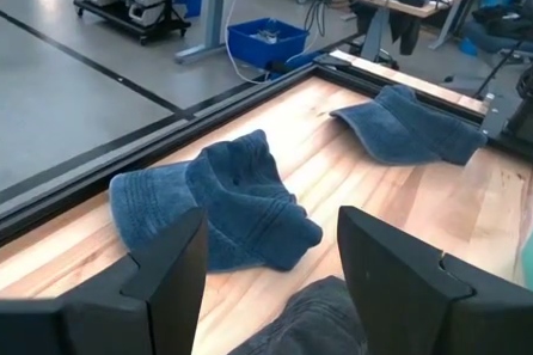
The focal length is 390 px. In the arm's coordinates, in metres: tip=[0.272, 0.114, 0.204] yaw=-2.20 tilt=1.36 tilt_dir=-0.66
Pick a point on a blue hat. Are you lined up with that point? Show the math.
Blue hat: pixel (212, 200)
Spot straight below the gripper: below the picture
Offset right in the picture ~ -0.013 m
Offset up in the picture ~ 0.205 m
Picture right, in the arm's axes = (cos(yaw), sin(yaw)) = (cos(-2.20), sin(-2.20)) = (-0.589, -0.808)
Picture up, in the arm's axes = (-sin(yaw), cos(yaw)) = (0.808, -0.589)
Move = offset right * picture right + offset up * picture up = -0.013 * (-0.589, -0.808) + 0.205 * (0.808, -0.589) = (0.173, -0.110) m
New position = tip + move = (0.272, 0.114) + (0.173, -0.110) = (0.445, 0.004) m
Distance to move = sqrt(0.173**2 + (-0.110)**2) = 0.205 m
Lined up (within 0.02 m)? 0.205 >= 0.02, so no
